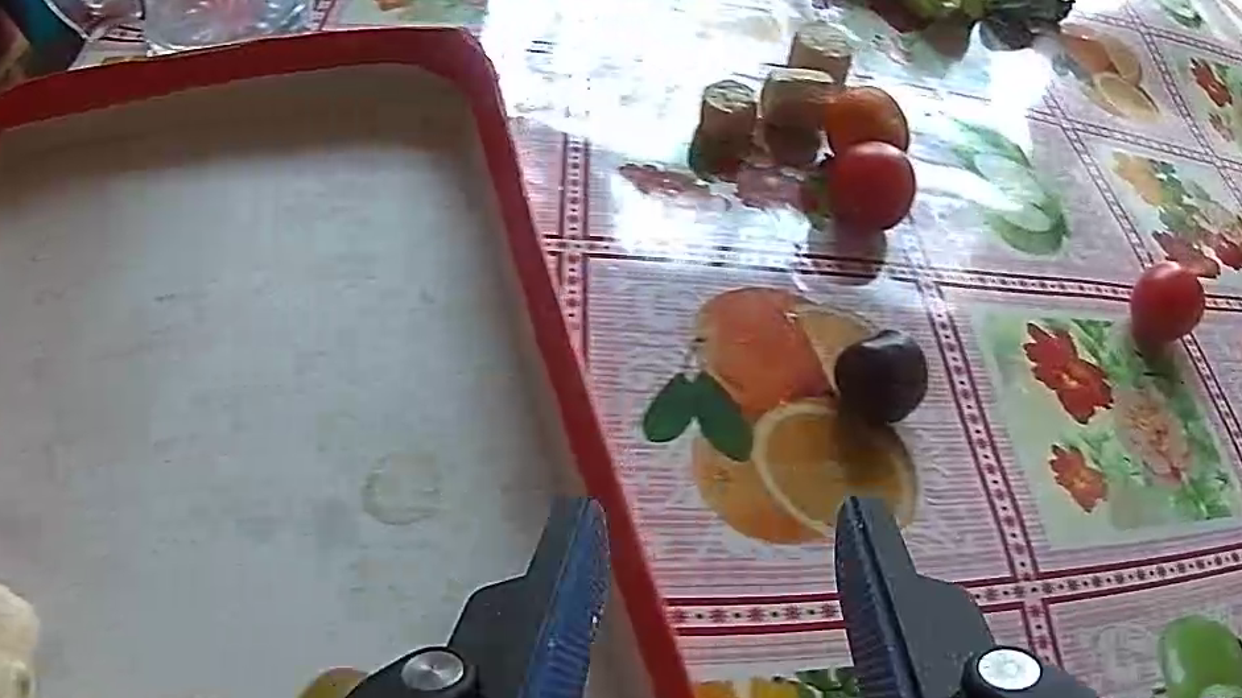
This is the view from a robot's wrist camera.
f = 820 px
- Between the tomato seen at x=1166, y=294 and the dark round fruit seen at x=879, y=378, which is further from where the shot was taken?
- The tomato.
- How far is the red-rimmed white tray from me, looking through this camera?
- 19.5 centimetres or so.
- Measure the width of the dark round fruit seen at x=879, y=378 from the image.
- Around 2.7 centimetres, I'd say.
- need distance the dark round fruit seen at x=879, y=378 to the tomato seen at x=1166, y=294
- Somewhere around 13.9 centimetres.
